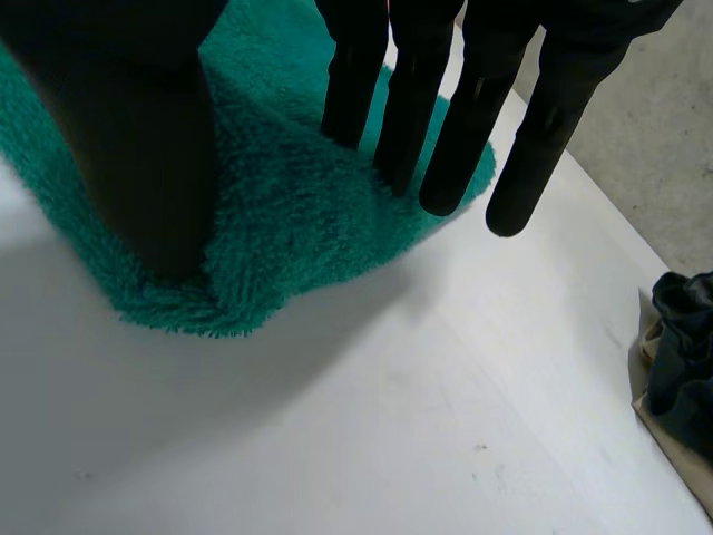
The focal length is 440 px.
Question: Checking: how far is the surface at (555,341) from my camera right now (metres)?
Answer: 0.248 metres

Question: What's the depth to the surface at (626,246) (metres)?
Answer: 0.505 metres

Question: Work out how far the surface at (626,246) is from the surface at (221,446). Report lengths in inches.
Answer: 21.0 inches

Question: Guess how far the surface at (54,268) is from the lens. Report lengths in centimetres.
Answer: 11.2 centimetres

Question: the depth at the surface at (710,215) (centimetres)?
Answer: 56.4 centimetres

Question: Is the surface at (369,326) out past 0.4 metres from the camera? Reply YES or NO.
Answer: NO

